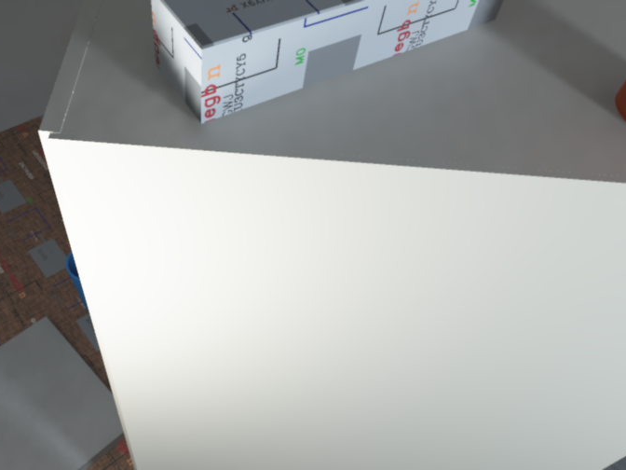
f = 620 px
[request] Give me the range from the camera to the spot at pixel (360, 299).
[reply] about 0.350 m
[request] Depth to the spot at pixel (586, 177), please.
[reply] about 0.275 m
[request] Say the depth of the box located at (15, 411).
[reply] about 0.818 m
